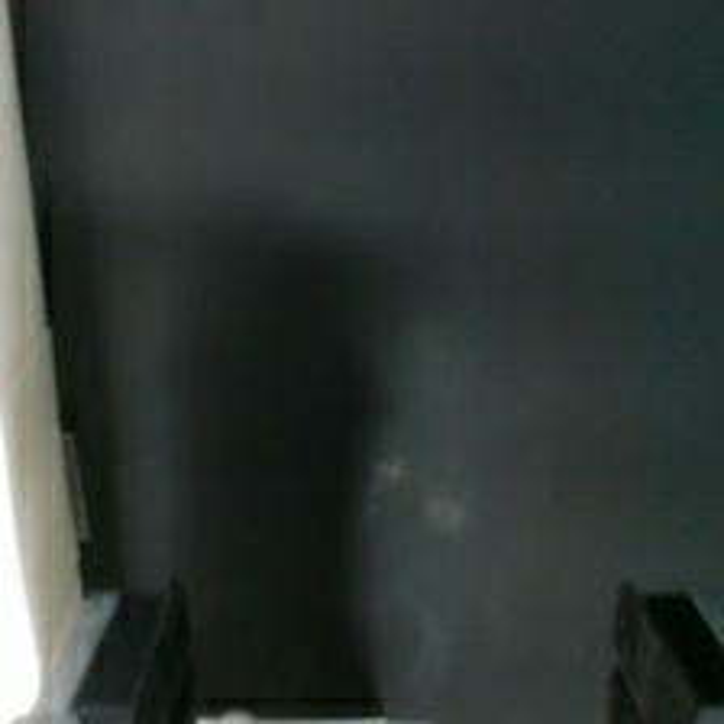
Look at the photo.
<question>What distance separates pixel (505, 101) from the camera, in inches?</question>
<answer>6.1</answer>
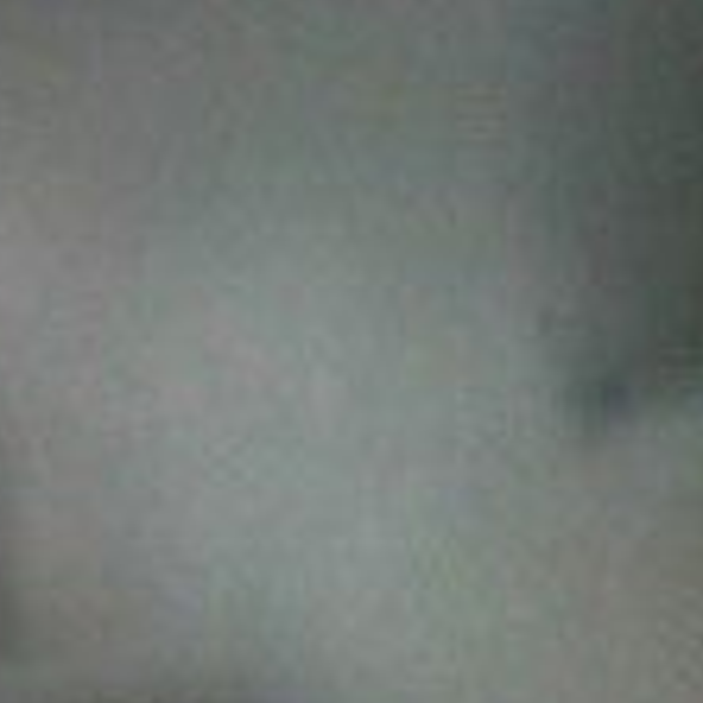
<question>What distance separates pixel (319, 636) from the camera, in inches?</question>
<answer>3.9</answer>
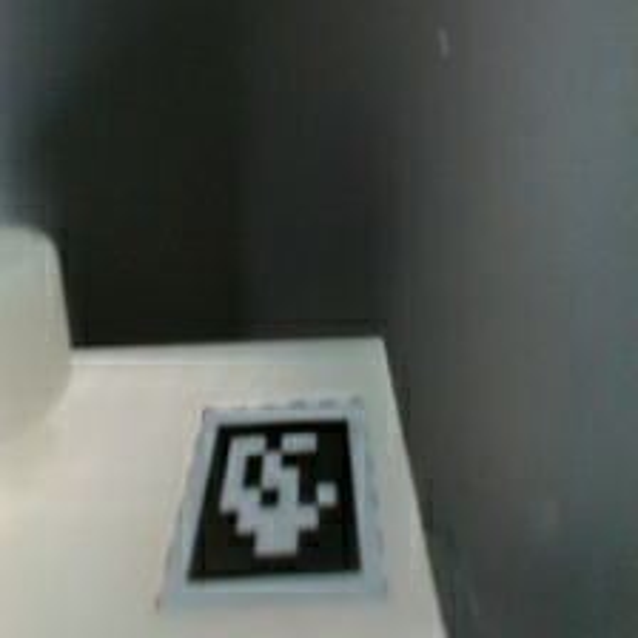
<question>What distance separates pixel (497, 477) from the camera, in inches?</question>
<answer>5.7</answer>
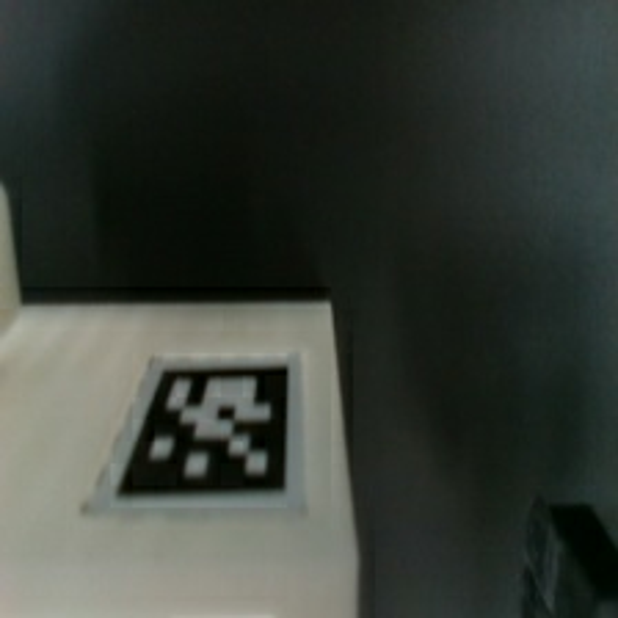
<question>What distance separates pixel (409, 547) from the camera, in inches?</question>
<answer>3.8</answer>
